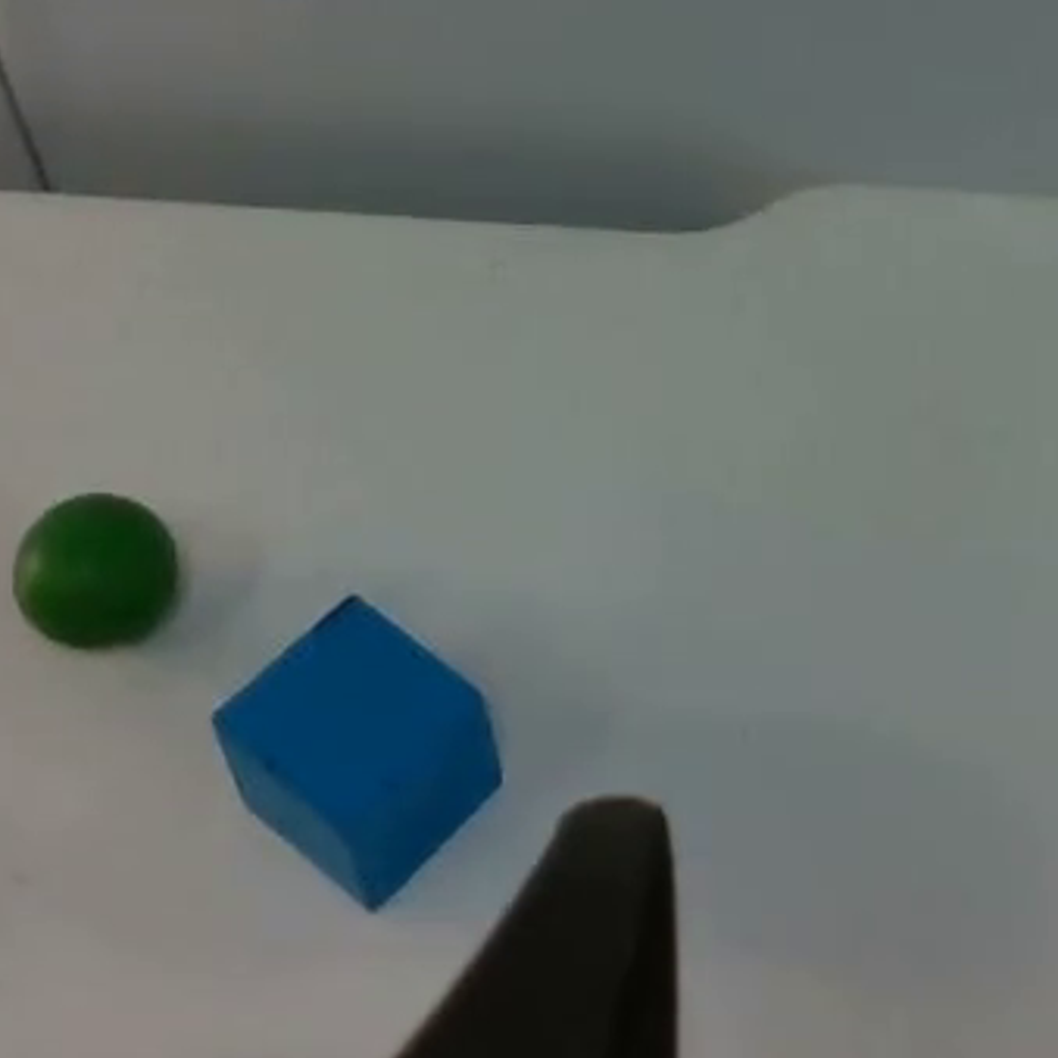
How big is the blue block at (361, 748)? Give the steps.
Actual size ~ 6.6 cm
Edge pixels: (275, 662), (448, 835)
Size in the image = sqrt((448 - 275)**2 + (835 - 662)**2) = 245 px
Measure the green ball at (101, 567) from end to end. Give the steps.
Actual size ~ 4.3 cm
Edge pixels: (39, 629), (152, 517)
Size in the image = sqrt((152 - 39)**2 + (629 - 517)**2) = 159 px
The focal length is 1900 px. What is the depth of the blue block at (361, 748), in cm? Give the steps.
Depth = focal length * actual size / size in the image = 1900 * 6.6 / 245 = 51.2 cm
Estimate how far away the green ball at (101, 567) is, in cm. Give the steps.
Depth = focal length * actual size / size in the image = 1900 * 4.3 / 159 = 51.4 cm
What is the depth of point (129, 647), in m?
0.56
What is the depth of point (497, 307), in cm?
65.7
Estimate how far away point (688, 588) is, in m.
0.58
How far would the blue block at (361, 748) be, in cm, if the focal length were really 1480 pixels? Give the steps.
Depth = focal length * actual size / size in the image = 1480 * 6.6 / 245 = 39.9 cm
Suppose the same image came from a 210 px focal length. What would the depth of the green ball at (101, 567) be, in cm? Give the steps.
Depth = focal length * actual size / size in the image = 210 * 4.3 / 159 = 5.7 cm
